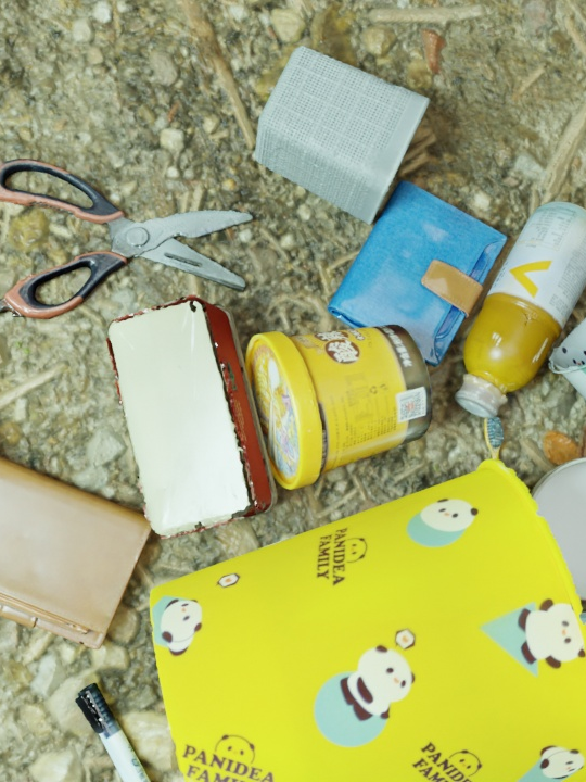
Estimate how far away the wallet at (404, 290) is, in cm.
82.6
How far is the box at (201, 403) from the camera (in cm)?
73.8
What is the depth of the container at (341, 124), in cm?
80.5
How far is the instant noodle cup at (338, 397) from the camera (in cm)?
76.0
